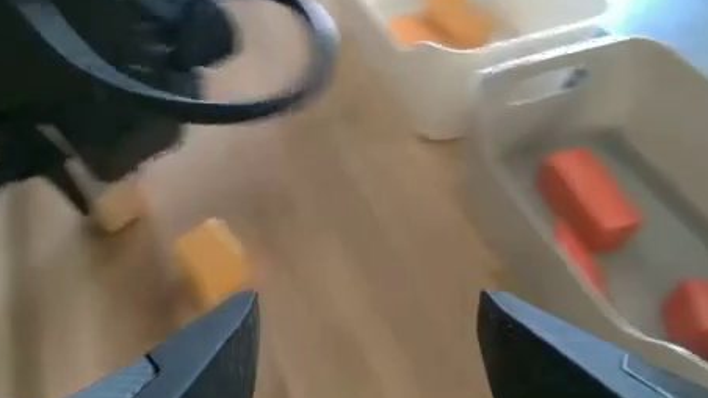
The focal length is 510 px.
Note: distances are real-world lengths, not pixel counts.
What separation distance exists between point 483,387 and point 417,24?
300 mm

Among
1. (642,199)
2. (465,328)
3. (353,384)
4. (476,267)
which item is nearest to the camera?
(353,384)

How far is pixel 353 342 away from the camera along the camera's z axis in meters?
0.279

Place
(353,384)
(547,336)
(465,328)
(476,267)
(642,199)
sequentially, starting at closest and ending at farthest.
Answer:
(547,336)
(353,384)
(465,328)
(476,267)
(642,199)

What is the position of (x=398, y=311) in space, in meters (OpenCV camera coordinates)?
(0.026, 0.065, 0.294)

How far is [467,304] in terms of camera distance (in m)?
0.300

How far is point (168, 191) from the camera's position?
1.102ft

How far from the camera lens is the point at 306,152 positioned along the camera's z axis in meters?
0.368

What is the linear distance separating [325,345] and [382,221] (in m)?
0.094

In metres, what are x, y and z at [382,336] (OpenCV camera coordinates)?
(0.016, 0.077, 0.283)

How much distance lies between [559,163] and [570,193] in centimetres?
2.1

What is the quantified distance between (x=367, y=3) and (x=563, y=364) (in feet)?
1.160

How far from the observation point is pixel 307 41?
452 mm

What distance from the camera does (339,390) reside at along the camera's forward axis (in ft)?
0.857

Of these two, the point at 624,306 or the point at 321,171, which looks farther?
the point at 321,171

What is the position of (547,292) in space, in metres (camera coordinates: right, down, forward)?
(0.104, 0.051, 0.279)

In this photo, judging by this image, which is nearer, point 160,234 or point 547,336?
point 547,336

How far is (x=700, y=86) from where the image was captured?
309 millimetres

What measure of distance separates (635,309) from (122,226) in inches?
12.29

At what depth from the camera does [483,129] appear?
0.295 meters

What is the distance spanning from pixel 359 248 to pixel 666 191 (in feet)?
0.677

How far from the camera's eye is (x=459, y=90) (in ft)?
1.096

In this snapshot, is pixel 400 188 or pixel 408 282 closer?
pixel 408 282
